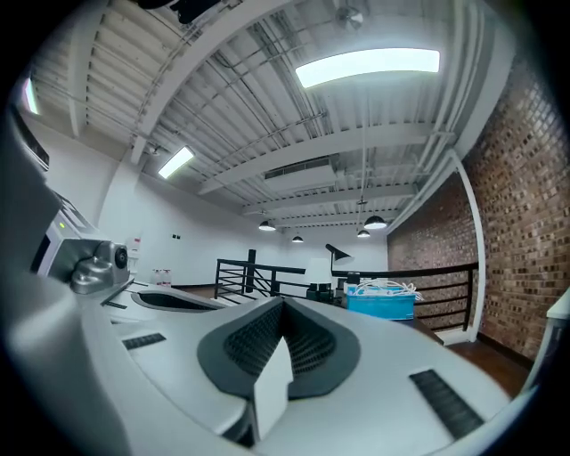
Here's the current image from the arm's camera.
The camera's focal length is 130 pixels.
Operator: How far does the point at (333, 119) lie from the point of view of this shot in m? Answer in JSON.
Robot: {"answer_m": 1.49}
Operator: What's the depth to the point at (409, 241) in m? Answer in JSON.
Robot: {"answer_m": 2.93}
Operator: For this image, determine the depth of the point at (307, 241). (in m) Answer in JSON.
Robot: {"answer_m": 5.59}
